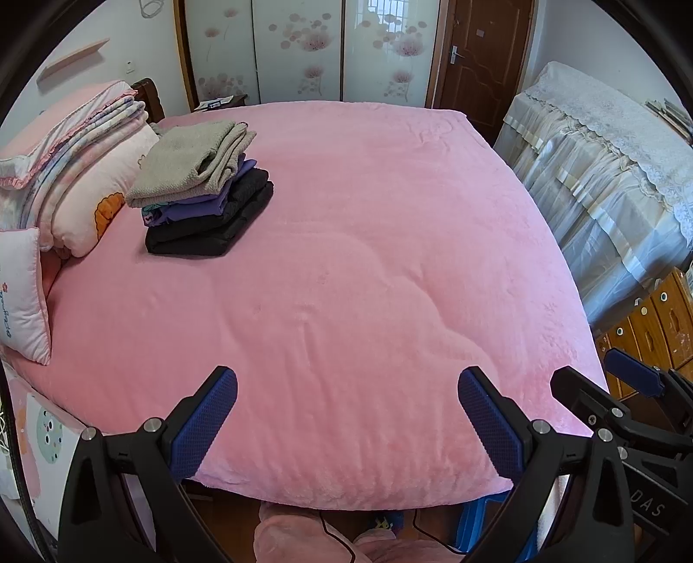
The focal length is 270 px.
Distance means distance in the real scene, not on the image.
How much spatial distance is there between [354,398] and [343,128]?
1.112 meters

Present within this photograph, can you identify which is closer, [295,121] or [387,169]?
[387,169]

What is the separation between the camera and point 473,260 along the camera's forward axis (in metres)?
0.589

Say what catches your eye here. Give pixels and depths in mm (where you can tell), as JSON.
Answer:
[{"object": "pillows", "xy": [88, 196]}, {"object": "pink bed", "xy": [390, 260], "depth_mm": 585}]

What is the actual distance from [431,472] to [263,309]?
17.12 inches

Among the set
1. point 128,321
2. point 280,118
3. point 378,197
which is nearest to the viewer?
point 128,321

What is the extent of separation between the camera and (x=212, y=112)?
4.288 feet

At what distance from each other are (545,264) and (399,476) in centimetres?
67.1

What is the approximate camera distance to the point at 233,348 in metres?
0.465

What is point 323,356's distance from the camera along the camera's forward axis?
45.9cm

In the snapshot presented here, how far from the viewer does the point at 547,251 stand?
0.638 metres

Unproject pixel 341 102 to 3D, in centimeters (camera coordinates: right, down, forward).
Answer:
(-2.1, -114.9, 130.8)

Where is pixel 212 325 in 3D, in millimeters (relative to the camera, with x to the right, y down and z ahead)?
(-271, 66, 493)

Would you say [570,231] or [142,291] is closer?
[142,291]

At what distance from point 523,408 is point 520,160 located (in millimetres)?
1462

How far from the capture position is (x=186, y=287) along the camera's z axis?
54.2cm

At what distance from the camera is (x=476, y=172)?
0.844m

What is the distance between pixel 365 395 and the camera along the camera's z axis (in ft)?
1.380
